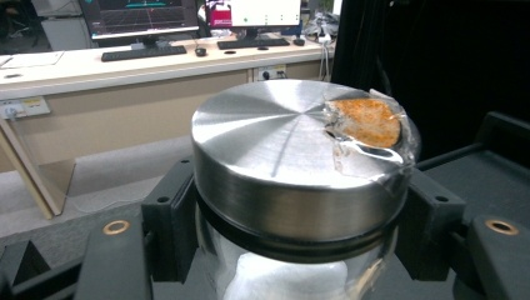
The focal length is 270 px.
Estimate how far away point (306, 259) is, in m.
0.062
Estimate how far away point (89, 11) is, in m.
1.562
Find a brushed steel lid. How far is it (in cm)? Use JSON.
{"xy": [300, 186], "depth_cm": 5.4}
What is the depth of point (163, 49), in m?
1.644
